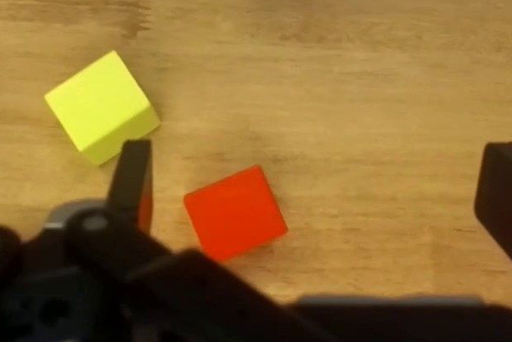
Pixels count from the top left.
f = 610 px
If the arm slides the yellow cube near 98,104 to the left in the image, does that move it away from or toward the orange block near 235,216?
Away from

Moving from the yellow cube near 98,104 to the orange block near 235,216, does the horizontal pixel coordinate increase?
Yes

